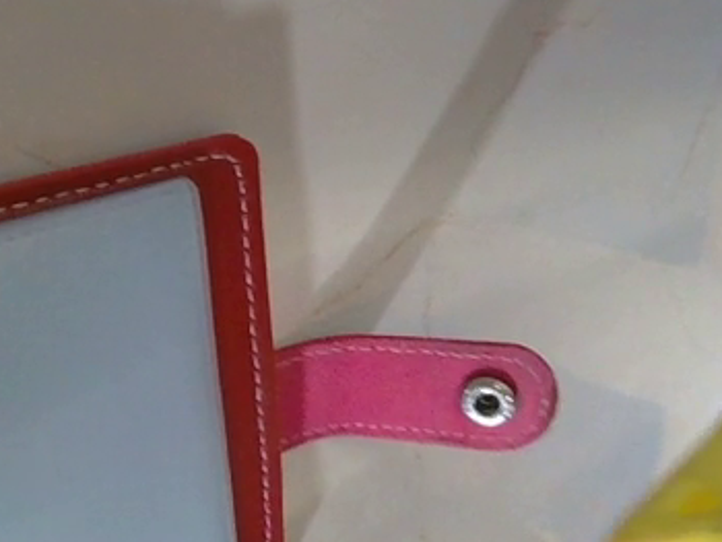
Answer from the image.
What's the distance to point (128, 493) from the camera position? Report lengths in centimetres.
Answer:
Depth: 11.6 cm.
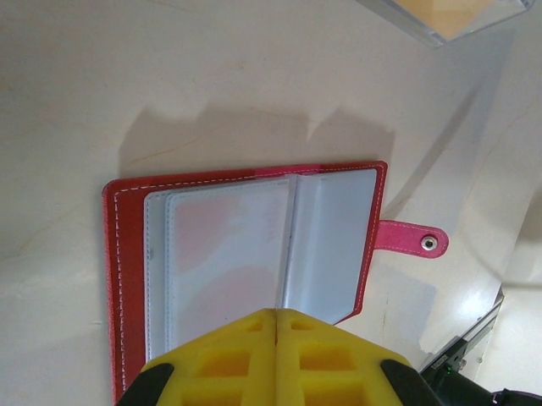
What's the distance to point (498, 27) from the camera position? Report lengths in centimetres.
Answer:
Depth: 26.4 cm.
